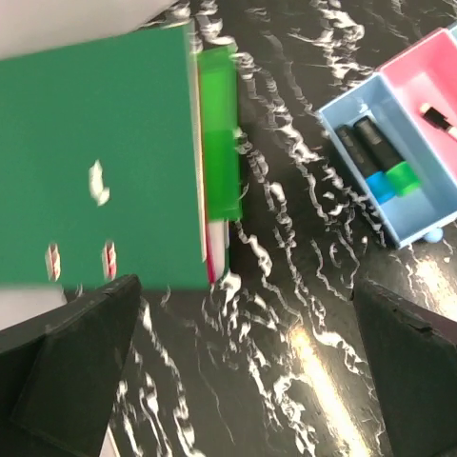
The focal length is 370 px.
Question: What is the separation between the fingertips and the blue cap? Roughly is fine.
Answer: I'd put it at 315 millimetres.

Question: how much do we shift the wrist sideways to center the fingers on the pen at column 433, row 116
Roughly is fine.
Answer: 205 millimetres right, roughly.

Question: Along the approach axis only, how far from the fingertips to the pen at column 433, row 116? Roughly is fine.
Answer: 288 millimetres more.

